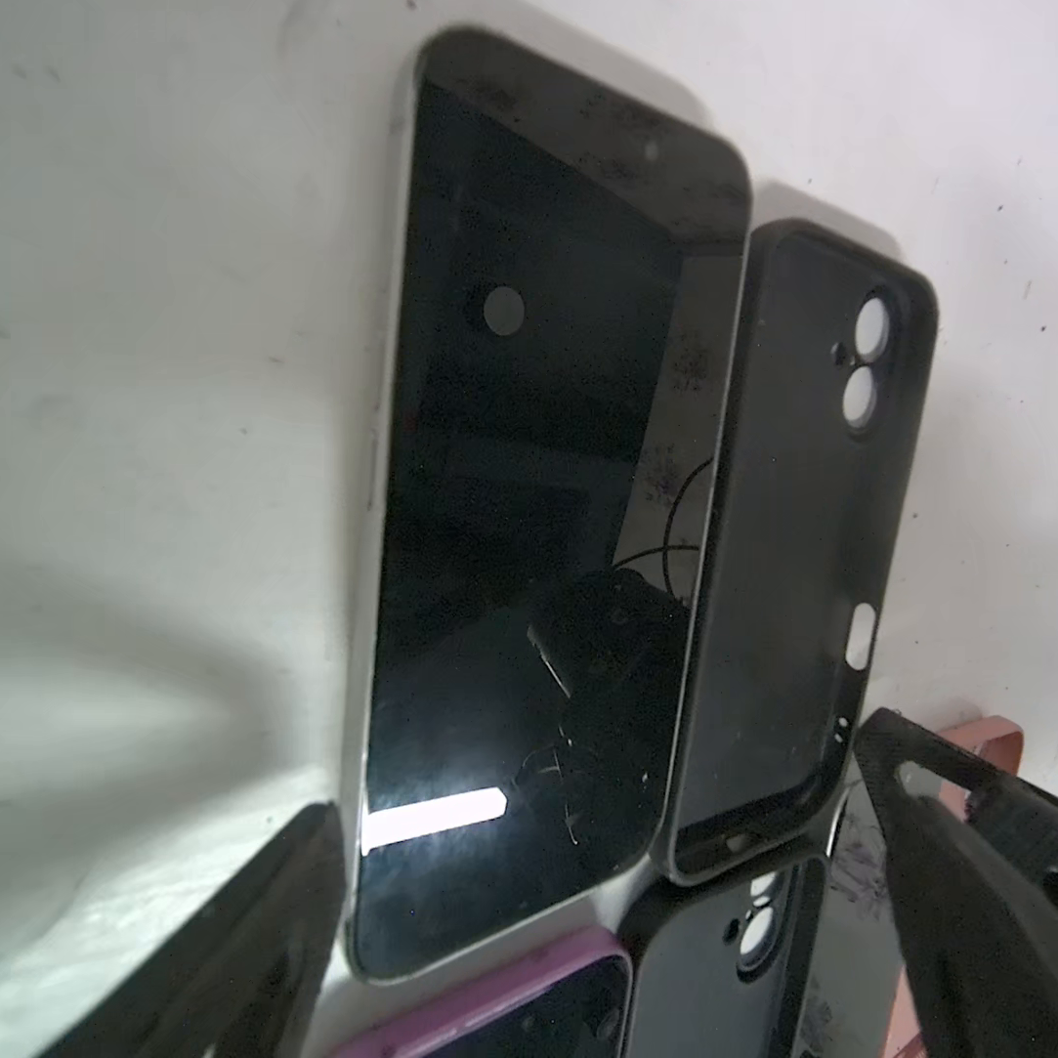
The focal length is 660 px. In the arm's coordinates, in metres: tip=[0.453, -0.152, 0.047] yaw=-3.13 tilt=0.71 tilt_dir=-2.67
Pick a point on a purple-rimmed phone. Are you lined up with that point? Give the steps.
Purple-rimmed phone: pixel (500, 1012)
Where the gripper would land if lowered vertically: (498, 731)
Offset right in the picture ≈ -0.004 m
Offset up in the picture ≈ -0.052 m
Picture right, in the arm's axes = (cos(yaw), sin(yaw)) = (cos(-3.13), sin(-3.13)) = (-1.000, -0.012)
Picture up, in the arm's axes = (-sin(yaw), cos(yaw)) = (0.012, -1.000)
Move = offset right × picture right + offset up × picture up = -0.004 × (-1.000, -0.012) + (-0.052) × (0.012, -1.000) = (0.003, 0.052) m
Goal = tip + move = (0.453, -0.152) + (0.003, 0.052) = (0.456, -0.100) m
Distance to move = √(0.003² + 0.052²) = 0.052 m
Lined up (within 0.02 m)? 0.052 ≥ 0.02, so no
